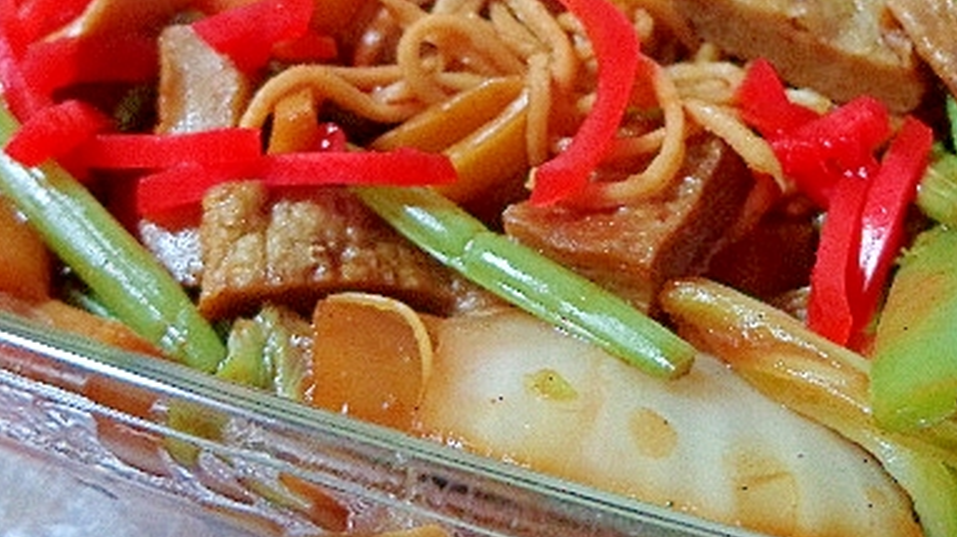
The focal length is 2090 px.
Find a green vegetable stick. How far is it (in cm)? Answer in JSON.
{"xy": [528, 278], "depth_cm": 22.5}
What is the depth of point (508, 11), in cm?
25.5
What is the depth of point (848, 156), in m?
0.232
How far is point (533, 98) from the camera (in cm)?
23.9
